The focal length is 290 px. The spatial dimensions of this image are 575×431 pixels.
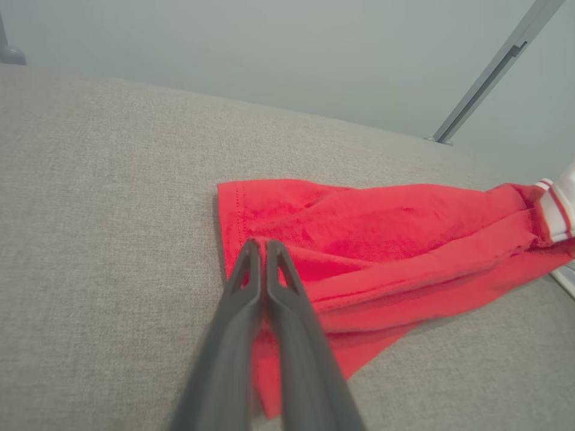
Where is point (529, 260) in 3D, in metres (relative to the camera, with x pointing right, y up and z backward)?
(0.195, -0.036, -0.246)

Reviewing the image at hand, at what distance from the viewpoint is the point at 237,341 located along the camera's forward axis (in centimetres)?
6.8

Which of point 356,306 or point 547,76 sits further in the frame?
point 547,76

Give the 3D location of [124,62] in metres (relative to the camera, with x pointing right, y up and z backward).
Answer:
(-0.307, 0.288, -0.527)

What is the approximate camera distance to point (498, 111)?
29.93 inches

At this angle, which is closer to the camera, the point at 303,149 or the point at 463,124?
the point at 303,149

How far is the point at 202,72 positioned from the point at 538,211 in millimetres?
566

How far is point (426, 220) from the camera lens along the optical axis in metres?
0.226

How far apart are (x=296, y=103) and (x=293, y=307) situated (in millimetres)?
641

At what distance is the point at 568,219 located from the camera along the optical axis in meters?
0.238

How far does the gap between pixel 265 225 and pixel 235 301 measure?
0.358 feet

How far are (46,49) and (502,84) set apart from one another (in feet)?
3.155

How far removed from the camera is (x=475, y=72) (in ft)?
2.203

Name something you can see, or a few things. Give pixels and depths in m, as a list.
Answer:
- slanted metal bar [490, 72]: 0.673 m
- red cloth [365, 233]: 0.201 m

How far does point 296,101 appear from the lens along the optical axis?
65.4 centimetres

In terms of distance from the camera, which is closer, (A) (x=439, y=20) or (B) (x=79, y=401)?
(B) (x=79, y=401)

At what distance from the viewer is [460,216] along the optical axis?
9.55 inches

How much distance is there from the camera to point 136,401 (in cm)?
11.8
